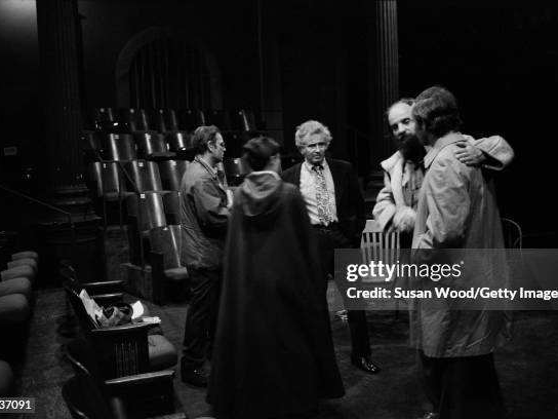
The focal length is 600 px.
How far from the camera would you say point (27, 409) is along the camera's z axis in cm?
206

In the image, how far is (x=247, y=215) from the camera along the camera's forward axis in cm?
208

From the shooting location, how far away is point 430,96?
77.7 inches

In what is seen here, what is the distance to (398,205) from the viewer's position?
231 cm

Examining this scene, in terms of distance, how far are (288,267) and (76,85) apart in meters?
4.04

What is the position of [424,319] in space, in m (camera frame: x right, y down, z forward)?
(0.49, 0.37, 2.01)

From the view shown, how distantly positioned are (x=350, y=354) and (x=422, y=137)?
1768 mm

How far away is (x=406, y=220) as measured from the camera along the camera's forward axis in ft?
7.11

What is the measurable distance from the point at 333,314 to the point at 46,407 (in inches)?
85.1

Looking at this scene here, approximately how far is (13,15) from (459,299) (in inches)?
320

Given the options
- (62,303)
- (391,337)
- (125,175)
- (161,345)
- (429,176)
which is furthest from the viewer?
(125,175)

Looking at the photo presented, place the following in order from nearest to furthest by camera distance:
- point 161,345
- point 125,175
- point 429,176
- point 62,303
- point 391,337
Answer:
point 429,176 < point 161,345 < point 391,337 < point 62,303 < point 125,175

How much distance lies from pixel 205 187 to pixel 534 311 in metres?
2.64

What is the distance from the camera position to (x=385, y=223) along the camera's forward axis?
2274mm

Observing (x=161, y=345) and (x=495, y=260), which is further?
(x=161, y=345)

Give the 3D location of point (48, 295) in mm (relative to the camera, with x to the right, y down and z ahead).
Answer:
(-1869, 695, 4833)

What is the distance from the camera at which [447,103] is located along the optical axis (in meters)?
1.97

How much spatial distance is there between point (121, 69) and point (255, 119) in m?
2.25

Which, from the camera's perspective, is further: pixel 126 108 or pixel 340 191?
pixel 126 108

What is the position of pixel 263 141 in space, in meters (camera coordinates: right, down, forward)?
(-0.06, -0.25, 2.17)

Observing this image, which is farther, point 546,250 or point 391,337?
point 546,250

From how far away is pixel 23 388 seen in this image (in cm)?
294

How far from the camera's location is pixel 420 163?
238cm
